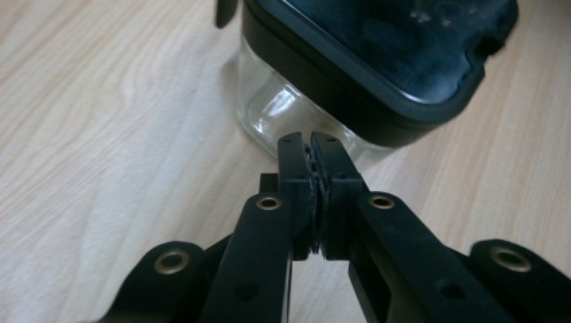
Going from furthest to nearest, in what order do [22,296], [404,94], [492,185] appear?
[492,185], [22,296], [404,94]

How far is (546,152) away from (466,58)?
0.538 ft

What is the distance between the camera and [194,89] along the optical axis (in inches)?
6.40

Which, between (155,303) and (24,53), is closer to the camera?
(155,303)

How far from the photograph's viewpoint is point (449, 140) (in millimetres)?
181

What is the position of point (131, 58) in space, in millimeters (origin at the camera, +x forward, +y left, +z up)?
(162, 86, 58)

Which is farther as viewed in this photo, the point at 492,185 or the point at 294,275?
the point at 492,185

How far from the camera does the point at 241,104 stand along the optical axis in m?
0.161

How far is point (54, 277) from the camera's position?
12.4cm

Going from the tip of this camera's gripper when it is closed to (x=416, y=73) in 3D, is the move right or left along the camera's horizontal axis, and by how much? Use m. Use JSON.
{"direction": "right", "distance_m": 0.026}

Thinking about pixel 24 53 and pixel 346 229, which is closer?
pixel 346 229

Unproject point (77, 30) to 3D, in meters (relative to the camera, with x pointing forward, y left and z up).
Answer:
(0.162, 0.116, 0.073)

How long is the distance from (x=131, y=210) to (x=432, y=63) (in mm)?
137

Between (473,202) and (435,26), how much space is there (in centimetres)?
12.6

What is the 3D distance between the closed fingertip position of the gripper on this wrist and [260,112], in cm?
6.0

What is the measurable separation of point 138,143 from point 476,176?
0.193 metres

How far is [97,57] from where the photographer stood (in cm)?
15.9

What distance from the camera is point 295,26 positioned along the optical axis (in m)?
0.082

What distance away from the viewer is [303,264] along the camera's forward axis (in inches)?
5.62

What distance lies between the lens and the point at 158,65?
16.3 centimetres

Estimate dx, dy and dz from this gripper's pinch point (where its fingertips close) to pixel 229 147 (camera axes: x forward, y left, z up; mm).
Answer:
(44, 40, 10)

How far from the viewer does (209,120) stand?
0.158 m

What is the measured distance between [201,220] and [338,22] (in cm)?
10.6

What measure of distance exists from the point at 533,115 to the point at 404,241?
208 millimetres

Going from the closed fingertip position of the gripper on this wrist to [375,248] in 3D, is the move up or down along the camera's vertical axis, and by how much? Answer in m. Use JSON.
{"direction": "down", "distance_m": 0.017}

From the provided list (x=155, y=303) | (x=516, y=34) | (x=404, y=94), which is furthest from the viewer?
(x=516, y=34)

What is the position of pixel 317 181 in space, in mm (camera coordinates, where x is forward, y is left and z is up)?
(91, -10, -6)
